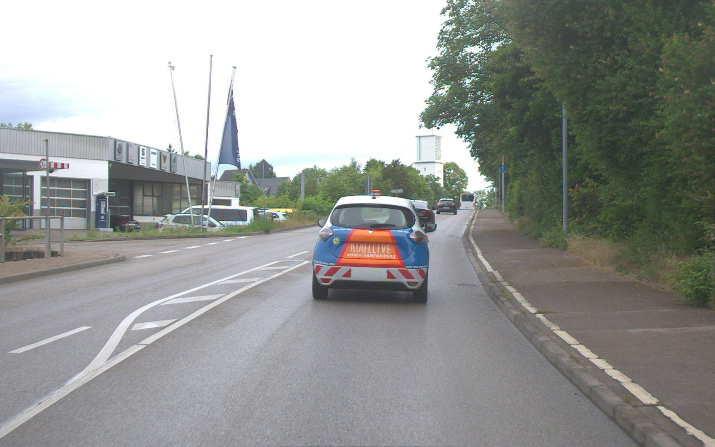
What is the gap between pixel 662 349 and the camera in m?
12.2

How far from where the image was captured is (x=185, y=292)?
760 inches

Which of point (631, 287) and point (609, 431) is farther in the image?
point (631, 287)

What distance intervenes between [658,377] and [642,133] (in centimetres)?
1309

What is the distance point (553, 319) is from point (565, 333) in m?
1.39

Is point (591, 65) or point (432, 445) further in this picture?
point (591, 65)

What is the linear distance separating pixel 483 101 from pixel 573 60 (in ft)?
111

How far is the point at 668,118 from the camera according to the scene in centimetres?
2100

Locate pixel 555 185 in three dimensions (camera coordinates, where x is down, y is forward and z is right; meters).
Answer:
(-1.05, 40.48, 6.34)

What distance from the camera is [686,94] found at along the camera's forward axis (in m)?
18.3

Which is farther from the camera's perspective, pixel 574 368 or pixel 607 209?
pixel 607 209

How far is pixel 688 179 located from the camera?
830 inches

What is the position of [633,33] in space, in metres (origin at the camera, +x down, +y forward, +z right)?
(-3.09, 21.39, 4.67)

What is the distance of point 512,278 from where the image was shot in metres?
23.1

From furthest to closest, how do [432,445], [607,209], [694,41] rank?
[607,209], [694,41], [432,445]

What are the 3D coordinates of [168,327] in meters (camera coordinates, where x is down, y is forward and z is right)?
(1.21, 14.41, -2.11)

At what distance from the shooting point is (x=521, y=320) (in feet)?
52.8

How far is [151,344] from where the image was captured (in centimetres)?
1285

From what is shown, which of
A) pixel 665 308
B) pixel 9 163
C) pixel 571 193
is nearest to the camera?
pixel 665 308

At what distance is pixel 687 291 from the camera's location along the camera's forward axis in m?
18.0

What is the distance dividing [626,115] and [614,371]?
11.7 meters

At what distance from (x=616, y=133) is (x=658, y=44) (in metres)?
2.78

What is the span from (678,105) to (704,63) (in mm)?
2518
